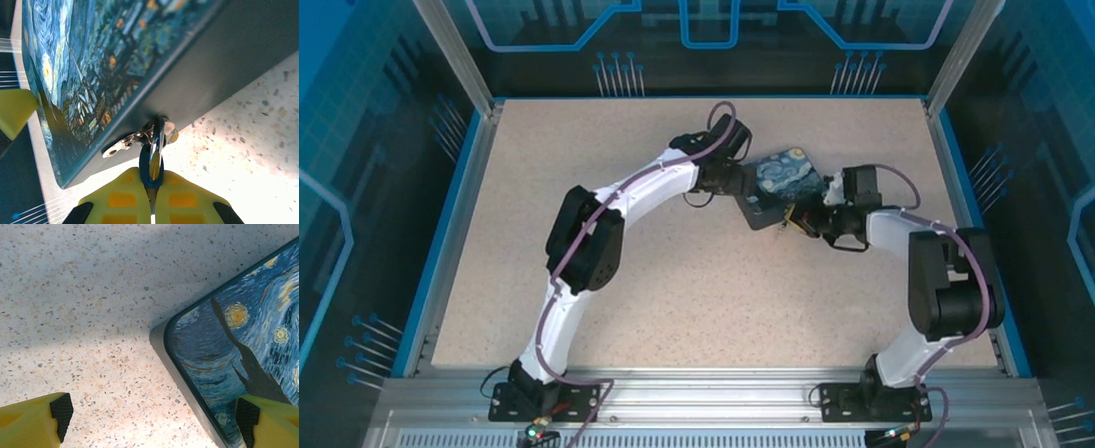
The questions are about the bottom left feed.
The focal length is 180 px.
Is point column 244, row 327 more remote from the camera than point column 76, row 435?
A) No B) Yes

A)

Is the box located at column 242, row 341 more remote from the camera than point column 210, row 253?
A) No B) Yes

A)

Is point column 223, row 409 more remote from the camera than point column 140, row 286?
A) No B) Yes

A)

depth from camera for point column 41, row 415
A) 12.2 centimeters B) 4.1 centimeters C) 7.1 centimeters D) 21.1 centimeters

C)

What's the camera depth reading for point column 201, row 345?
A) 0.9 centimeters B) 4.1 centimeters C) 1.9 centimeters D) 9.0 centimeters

D)

